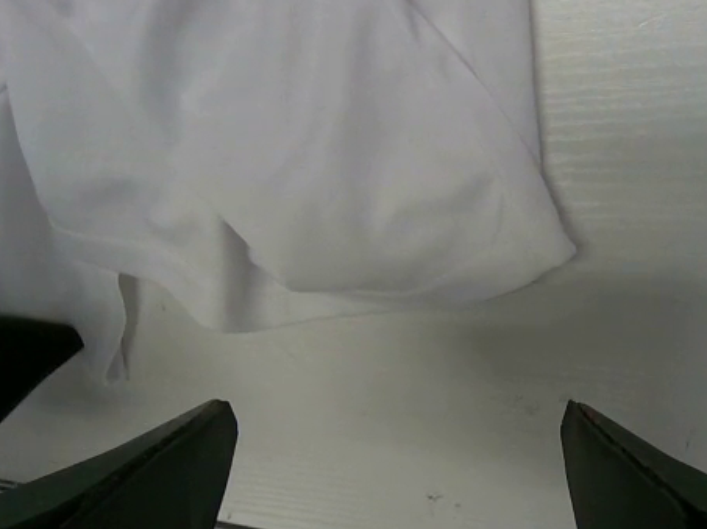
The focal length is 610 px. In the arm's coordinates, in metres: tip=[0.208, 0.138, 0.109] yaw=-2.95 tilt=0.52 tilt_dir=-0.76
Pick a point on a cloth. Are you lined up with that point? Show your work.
Cloth: pixel (286, 142)
Spot straight below the gripper: (486, 280)
Error right in the image ≈ -0.079 m
Error up in the image ≈ 0.046 m
Image right, in the arm's axes = (cos(yaw), sin(yaw)) = (cos(-2.95), sin(-2.95)) = (-0.982, -0.190)
Image up, in the arm's axes = (-sin(yaw), cos(yaw)) = (0.190, -0.982)
Move = error right × image right + error up × image up = -0.079 × (-0.982, -0.190) + 0.046 × (0.190, -0.982) = (0.086, -0.030) m
Goal = tip + move = (0.208, 0.138) + (0.086, -0.030) = (0.294, 0.108) m
Distance to move = √(0.086² + (-0.030)²) = 0.091 m
Lined up (within 0.02 m)? 0.091 ≥ 0.02, so no
